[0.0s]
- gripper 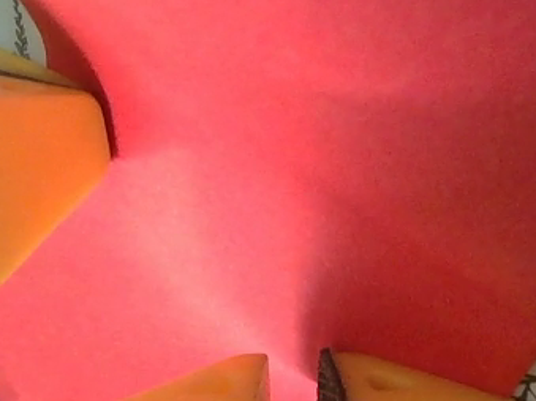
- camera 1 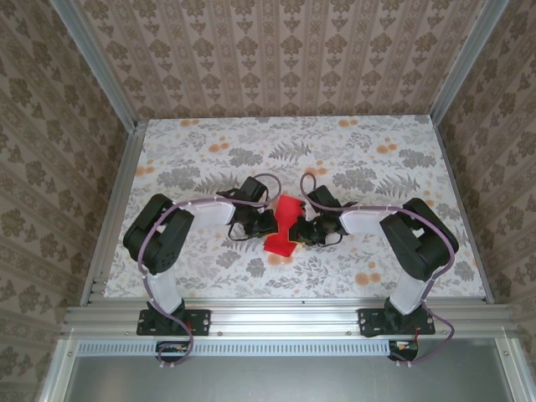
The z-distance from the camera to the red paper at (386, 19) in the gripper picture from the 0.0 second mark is 66 millimetres.
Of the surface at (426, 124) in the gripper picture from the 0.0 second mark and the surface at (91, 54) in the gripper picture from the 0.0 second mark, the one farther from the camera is the surface at (91, 54) in the gripper picture from the 0.0 second mark.
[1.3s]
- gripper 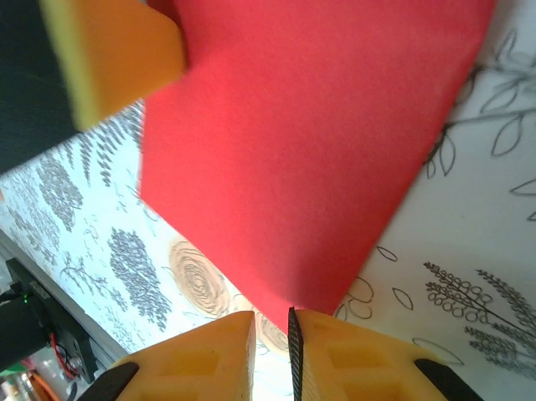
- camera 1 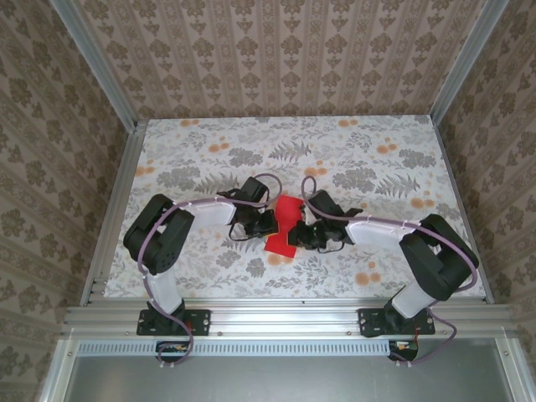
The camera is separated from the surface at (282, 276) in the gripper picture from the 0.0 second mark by 96 millimetres.
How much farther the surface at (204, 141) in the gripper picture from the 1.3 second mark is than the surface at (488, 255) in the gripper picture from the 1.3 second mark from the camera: 40 millimetres.
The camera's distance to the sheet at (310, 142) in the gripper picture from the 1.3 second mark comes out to 81 millimetres.
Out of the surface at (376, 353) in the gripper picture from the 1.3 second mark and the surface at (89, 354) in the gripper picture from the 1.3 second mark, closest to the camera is the surface at (376, 353) in the gripper picture from the 1.3 second mark.
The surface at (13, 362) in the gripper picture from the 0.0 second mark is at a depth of 205 millimetres.
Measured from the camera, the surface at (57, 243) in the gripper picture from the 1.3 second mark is 261 millimetres away.
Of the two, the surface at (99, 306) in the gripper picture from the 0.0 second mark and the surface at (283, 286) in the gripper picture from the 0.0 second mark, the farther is the surface at (99, 306) in the gripper picture from the 0.0 second mark.
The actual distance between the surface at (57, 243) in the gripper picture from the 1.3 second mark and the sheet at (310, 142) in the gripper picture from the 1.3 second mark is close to 260 millimetres.
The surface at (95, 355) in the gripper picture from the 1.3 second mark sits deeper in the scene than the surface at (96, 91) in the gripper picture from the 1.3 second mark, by 241 millimetres.
